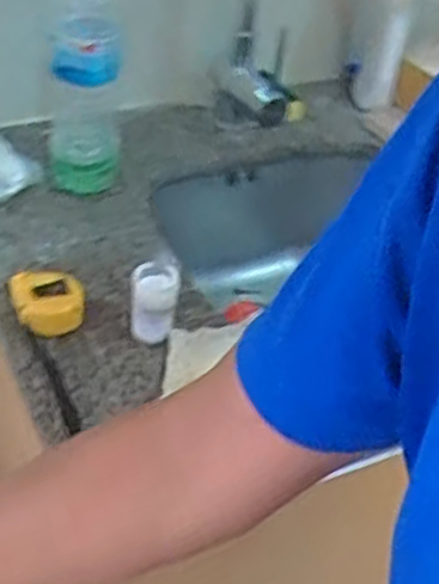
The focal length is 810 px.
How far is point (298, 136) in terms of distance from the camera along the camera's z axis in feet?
3.483

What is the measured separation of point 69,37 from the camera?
783mm

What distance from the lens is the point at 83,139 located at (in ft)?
2.900

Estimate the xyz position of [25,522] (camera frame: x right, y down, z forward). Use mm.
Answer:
(-109, 130, 448)

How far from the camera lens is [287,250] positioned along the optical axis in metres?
1.141

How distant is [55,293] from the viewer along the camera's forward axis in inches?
28.33

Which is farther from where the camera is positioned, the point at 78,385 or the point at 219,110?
the point at 219,110

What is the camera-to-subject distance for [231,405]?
0.396 metres

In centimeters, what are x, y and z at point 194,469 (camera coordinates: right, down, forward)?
(-1.3, 9.1, 41.3)

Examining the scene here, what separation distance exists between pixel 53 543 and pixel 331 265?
22.7 cm

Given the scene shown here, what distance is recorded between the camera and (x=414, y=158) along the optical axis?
0.311m

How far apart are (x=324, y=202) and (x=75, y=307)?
0.532 meters

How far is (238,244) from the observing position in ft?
3.594

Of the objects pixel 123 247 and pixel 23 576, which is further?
pixel 123 247

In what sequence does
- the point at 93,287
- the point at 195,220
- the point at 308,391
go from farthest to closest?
1. the point at 195,220
2. the point at 93,287
3. the point at 308,391

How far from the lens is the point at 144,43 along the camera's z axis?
3.181ft

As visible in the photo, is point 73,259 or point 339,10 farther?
point 339,10

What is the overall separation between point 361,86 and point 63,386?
63.0cm

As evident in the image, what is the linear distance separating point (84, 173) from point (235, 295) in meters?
0.311

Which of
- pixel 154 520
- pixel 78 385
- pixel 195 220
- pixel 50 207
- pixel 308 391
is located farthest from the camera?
pixel 195 220

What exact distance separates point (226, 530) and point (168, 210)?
24.09 inches

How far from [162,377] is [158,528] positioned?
0.273 metres

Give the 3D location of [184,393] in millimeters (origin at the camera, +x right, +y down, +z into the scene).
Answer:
(-19, 55, 436)
